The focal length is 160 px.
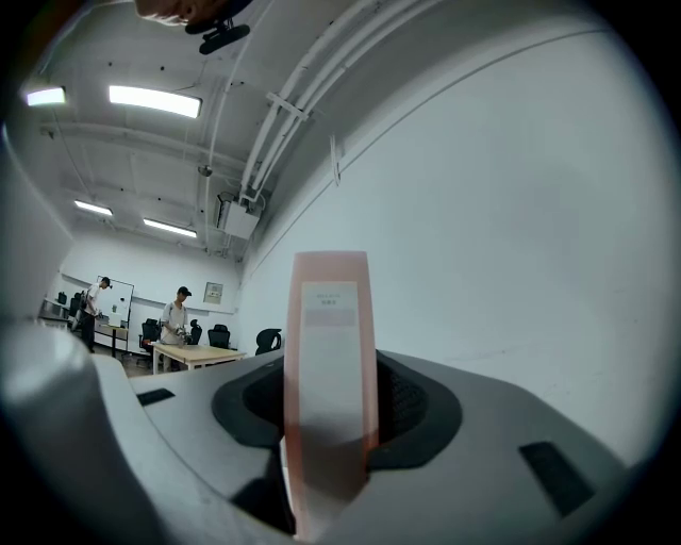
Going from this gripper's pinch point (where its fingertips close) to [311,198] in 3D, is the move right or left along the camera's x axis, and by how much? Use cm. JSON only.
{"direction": "left", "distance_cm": 23.3}

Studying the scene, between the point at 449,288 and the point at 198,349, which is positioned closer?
the point at 449,288

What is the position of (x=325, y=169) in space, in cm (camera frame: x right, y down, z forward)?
(-12.6, -87.6, 127.1)

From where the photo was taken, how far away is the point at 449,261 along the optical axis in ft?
1.36

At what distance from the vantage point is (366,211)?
2.430ft

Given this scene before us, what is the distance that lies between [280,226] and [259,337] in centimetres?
138.8

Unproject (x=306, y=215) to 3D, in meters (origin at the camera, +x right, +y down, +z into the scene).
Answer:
(-0.275, -0.461, 1.307)

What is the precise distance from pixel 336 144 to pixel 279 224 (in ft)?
4.03

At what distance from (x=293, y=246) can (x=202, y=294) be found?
13.239 feet

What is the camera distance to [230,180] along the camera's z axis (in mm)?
2062

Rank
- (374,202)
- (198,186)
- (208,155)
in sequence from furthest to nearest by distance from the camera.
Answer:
(198,186) → (208,155) → (374,202)

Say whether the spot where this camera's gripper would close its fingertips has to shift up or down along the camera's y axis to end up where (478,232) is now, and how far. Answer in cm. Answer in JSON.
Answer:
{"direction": "up", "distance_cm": 15.8}

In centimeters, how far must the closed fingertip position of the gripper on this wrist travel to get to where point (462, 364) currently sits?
43.8

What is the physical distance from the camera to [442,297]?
41.4cm

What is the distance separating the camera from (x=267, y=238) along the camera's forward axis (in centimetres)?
240.2

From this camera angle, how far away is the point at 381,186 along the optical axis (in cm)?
69.4

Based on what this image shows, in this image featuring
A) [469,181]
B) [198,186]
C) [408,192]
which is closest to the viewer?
[469,181]

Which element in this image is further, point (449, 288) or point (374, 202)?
point (374, 202)

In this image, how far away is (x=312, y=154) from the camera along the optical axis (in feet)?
5.44

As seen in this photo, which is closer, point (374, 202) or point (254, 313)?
point (374, 202)

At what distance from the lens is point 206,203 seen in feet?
7.00

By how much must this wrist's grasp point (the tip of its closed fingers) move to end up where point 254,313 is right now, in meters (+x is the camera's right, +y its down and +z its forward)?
(-1.222, 0.578, 2.036)

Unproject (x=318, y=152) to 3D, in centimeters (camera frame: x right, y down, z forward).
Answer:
(-22.5, -127.3, 151.4)

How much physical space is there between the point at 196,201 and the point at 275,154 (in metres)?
2.53

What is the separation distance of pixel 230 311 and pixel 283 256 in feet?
12.13

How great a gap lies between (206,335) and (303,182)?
4508 mm

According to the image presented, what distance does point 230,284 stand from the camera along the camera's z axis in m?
4.12
